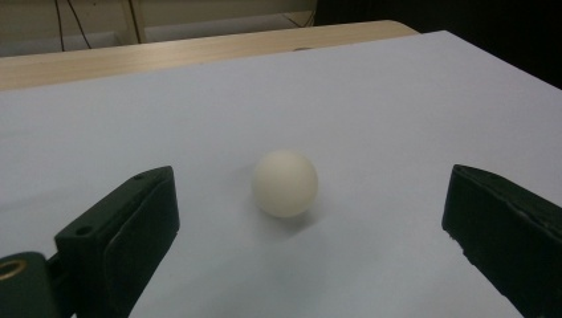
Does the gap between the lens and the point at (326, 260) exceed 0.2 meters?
no

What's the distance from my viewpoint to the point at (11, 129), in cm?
19.8 centimeters

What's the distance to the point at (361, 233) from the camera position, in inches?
7.0 inches

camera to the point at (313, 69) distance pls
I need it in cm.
31.0 centimeters

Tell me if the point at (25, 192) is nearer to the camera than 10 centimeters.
no

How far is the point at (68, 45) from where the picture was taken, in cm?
114.3 centimeters

